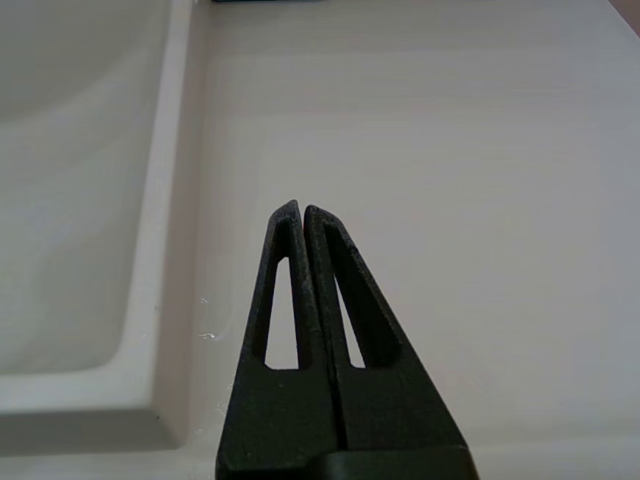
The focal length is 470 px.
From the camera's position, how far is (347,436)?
0.068 metres

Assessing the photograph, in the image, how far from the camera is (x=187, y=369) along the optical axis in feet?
0.795

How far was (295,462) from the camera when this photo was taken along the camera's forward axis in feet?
0.218

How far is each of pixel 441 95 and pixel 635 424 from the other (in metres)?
0.250

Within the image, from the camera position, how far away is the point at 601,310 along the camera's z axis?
0.288 meters

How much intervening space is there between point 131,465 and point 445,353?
17.2 cm

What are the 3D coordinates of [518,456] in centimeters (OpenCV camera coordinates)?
(9.5, 10.5, 23.8)

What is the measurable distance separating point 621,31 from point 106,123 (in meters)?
0.450

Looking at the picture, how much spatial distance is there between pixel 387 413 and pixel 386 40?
0.398 metres

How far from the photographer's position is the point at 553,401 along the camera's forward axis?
0.838 feet

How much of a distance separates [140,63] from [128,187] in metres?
0.114

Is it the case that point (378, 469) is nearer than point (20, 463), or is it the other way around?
point (378, 469)

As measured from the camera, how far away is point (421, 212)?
317mm

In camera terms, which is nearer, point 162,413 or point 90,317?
point 162,413

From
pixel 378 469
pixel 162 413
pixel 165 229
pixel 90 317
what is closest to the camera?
pixel 378 469

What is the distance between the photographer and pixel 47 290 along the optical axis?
0.302 meters

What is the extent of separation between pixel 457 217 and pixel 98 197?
25.2cm

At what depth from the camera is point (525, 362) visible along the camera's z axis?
0.874ft

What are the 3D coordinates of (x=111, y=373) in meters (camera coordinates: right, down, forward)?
(-0.085, 0.054, 0.183)

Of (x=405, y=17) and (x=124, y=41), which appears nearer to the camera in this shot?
(x=124, y=41)

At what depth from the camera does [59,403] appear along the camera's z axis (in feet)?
0.574

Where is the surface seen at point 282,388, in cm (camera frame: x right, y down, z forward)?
(-0.6, 2.4, 7.6)

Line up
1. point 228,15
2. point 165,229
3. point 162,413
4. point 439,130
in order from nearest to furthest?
point 162,413, point 165,229, point 439,130, point 228,15
